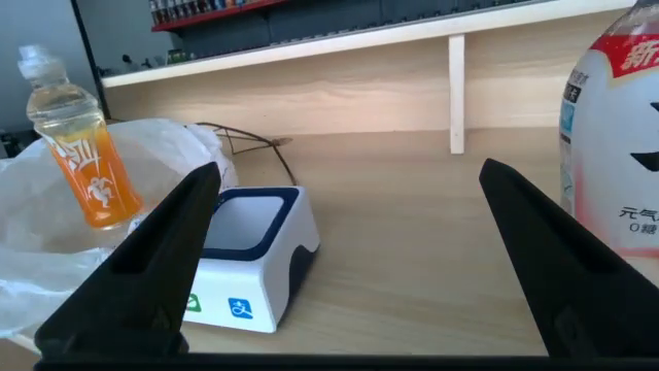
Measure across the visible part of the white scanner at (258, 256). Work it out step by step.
Physical span ≈ 12.2 cm
Endpoints: (238, 327), (278, 188)
Apparent span = sqrt((278 - 238)^2 + (327 - 188)^2) = 145 px
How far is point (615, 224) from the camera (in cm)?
15.2
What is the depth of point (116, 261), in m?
0.075
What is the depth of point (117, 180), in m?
0.430
